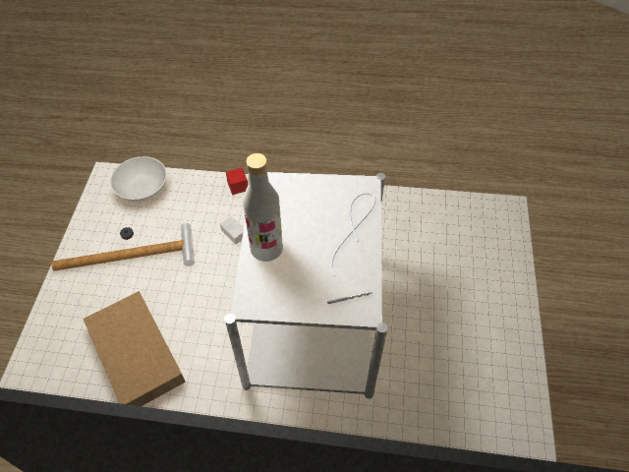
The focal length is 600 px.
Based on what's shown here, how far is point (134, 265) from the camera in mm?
1416

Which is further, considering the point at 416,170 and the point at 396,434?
the point at 416,170

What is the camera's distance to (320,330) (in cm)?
130.5

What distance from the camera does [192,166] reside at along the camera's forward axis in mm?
2727

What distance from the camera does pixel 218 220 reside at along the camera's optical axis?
1.494 meters

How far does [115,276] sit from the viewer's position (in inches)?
55.03

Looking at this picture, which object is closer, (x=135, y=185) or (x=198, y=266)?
(x=198, y=266)

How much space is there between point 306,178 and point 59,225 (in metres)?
1.738

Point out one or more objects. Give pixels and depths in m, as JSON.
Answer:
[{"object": "bowl", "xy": [139, 179], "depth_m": 1.569}, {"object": "box", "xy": [133, 351], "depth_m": 1.238}, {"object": "block", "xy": [237, 181], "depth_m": 1.510}, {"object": "bottle", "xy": [261, 211], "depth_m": 0.950}]

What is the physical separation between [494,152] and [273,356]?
1860 mm

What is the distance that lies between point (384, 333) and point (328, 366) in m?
0.302

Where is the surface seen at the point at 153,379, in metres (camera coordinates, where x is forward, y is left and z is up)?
(1.203, 0.328, -0.292)

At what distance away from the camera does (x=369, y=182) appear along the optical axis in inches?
46.12

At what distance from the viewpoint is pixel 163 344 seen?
1247mm

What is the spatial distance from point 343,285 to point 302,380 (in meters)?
0.304

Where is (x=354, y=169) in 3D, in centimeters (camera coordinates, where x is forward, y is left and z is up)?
(271.2, -17.8, 29.9)

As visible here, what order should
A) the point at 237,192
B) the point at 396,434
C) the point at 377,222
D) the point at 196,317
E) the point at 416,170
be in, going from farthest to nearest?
the point at 416,170, the point at 237,192, the point at 196,317, the point at 396,434, the point at 377,222

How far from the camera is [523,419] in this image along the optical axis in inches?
47.54
